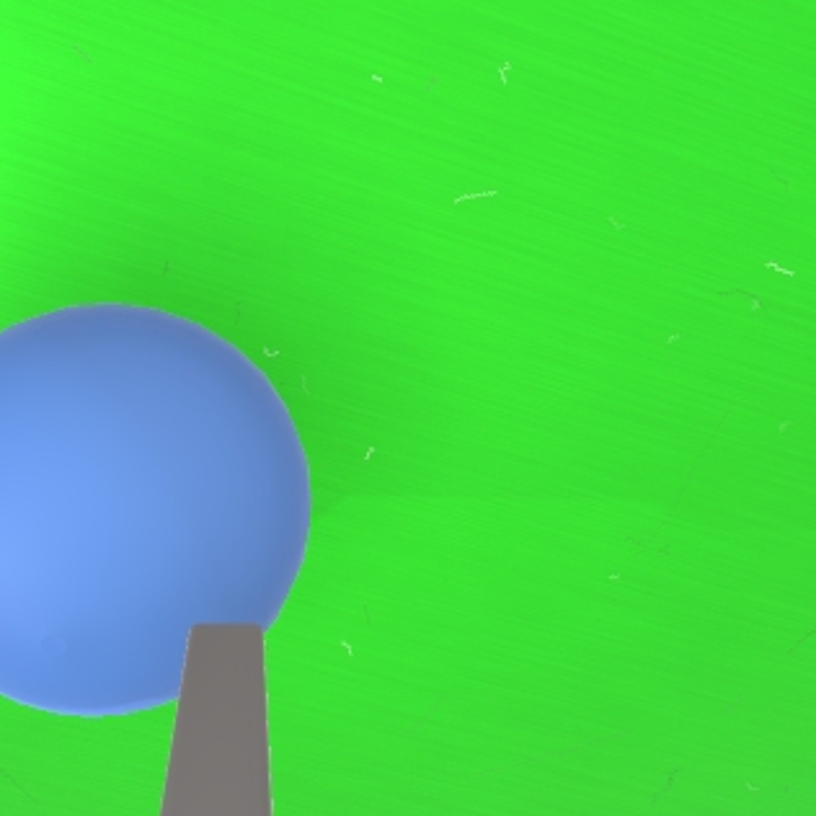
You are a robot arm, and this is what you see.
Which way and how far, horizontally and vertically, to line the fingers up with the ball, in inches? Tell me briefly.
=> Correction is 0.1 inches right and 0.7 inches up.
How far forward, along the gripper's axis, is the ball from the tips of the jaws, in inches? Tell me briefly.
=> Looks like 0.5 inches.
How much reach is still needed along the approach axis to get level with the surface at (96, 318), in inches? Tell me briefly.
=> 1.6 inches ahead.
